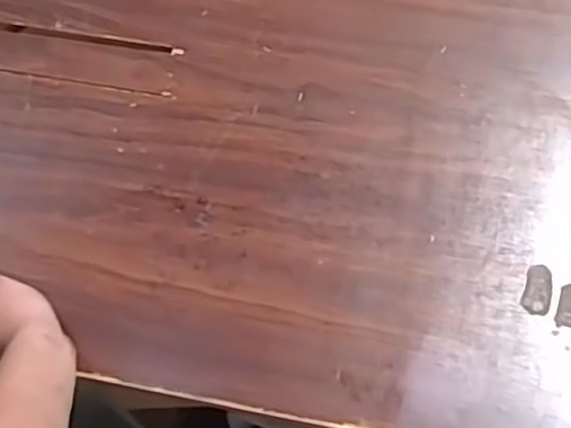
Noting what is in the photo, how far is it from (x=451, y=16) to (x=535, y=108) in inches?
5.53

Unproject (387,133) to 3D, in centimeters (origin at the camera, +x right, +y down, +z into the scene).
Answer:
(9.9, -7.8, 70.2)

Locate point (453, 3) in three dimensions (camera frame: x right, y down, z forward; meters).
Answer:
(0.178, -0.223, 0.771)

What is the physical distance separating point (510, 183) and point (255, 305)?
26.1cm

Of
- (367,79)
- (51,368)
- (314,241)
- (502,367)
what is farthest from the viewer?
(367,79)

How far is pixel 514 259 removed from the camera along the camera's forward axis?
2.087 feet

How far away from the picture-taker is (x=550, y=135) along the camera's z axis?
2.268 ft

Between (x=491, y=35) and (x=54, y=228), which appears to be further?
(x=491, y=35)

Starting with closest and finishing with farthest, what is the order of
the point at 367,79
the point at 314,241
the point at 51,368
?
1. the point at 51,368
2. the point at 314,241
3. the point at 367,79

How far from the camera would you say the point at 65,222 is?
0.665m

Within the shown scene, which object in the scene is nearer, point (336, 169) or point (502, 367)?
point (502, 367)

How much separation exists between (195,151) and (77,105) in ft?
0.454

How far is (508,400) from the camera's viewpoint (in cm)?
58.2

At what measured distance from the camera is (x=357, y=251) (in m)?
0.646

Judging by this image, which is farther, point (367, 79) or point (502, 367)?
point (367, 79)

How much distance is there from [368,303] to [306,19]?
323 mm

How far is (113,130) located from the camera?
0.717 m

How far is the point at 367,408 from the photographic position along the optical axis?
583 millimetres

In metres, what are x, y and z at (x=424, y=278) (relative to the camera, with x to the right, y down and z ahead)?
(0.120, 0.056, 0.629)

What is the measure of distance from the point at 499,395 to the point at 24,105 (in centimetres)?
52.8

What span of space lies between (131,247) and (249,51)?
24.6cm

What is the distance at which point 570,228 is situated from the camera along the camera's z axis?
65.0cm

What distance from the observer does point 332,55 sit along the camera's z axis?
749 mm
